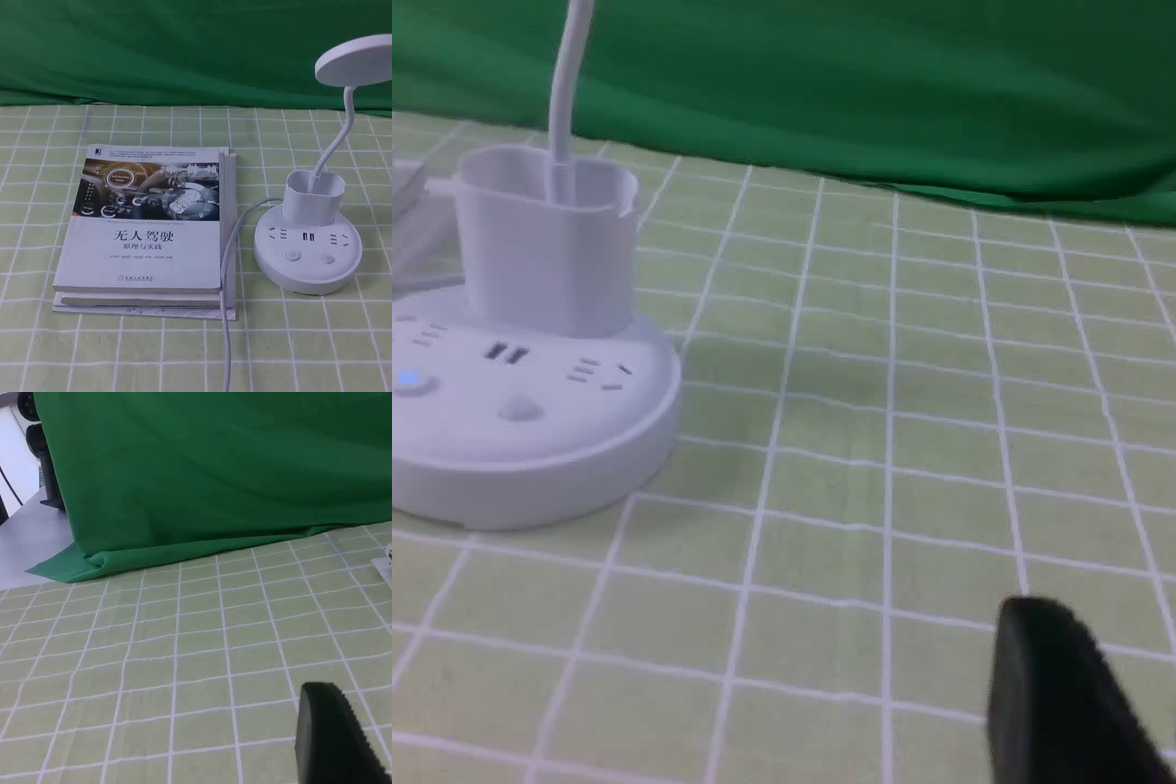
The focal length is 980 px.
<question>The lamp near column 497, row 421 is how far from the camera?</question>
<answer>The lamp near column 497, row 421 is at a depth of 13.0 inches.</answer>
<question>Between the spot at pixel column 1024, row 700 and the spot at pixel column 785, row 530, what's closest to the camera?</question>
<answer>Of the spot at pixel column 1024, row 700 and the spot at pixel column 785, row 530, the lower depth value goes to the spot at pixel column 1024, row 700.</answer>
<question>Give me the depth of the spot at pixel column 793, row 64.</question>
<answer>The spot at pixel column 793, row 64 has a depth from the camera of 23.8 inches.</answer>
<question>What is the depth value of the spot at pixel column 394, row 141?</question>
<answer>The spot at pixel column 394, row 141 has a depth from the camera of 23.2 inches.</answer>
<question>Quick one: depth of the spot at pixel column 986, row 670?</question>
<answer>The spot at pixel column 986, row 670 is at a depth of 12.2 inches.</answer>
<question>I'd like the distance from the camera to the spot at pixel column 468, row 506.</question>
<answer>The camera sees the spot at pixel column 468, row 506 at a depth of 12.8 inches.</answer>
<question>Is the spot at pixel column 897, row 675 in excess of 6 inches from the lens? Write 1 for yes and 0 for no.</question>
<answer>1</answer>
